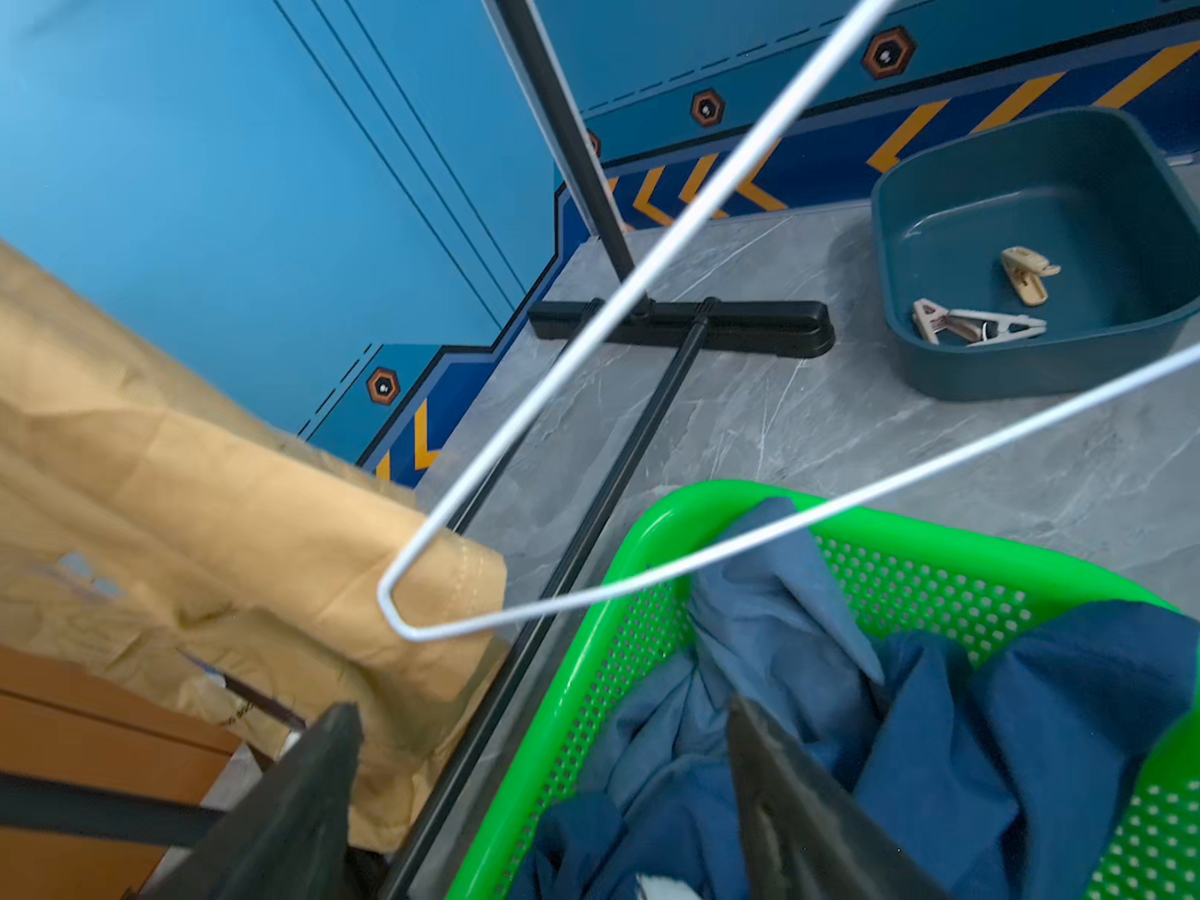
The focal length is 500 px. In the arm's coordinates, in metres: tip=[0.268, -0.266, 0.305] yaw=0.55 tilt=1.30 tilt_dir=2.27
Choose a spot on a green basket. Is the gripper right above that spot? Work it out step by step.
Green basket: pixel (964, 586)
Spot straight below the gripper: (800, 894)
Error right in the image: about 0.124 m
Error up in the image: about 0.097 m
Image right, in the arm's axes = (cos(yaw), sin(yaw)) = (cos(0.55), sin(0.55)) = (0.853, 0.523)
Image up, in the arm's axes = (-sin(yaw), cos(yaw)) = (-0.523, 0.853)
Move = error right * image right + error up * image up = 0.124 * (0.853, 0.523) + 0.097 * (-0.523, 0.853) = (0.055, 0.148) m
Goal = tip + move = (0.268, -0.266) + (0.055, 0.148) = (0.323, -0.118) m
Distance to move = sqrt(0.055^2 + 0.148^2) = 0.158 m
Lined up (within 0.02 m)? 0.158 >= 0.02, so no
